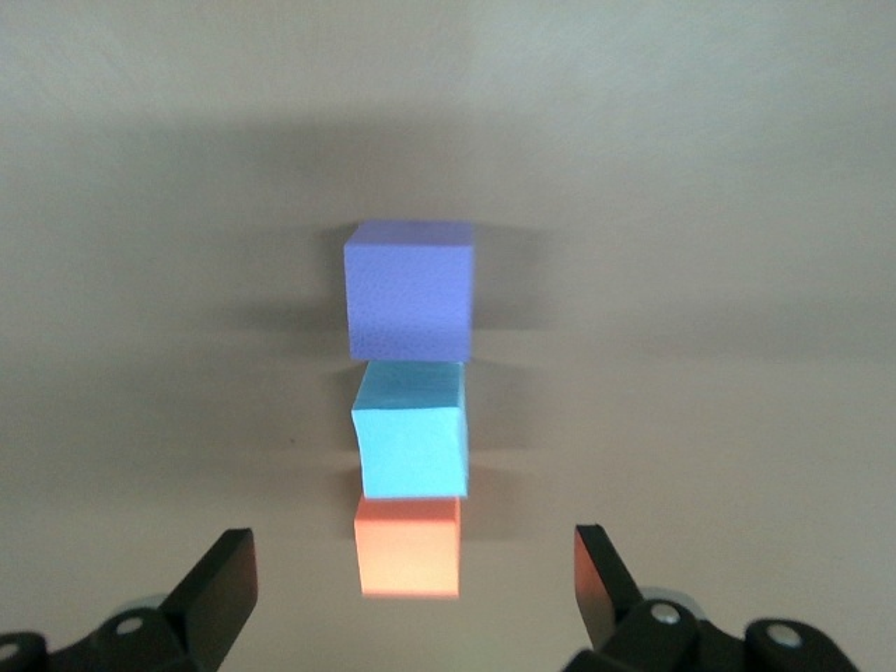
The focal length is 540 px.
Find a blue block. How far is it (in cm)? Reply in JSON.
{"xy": [409, 412], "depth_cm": 28.8}
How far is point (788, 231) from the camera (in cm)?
30.0
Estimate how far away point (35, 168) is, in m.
0.30
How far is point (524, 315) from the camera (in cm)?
33.0
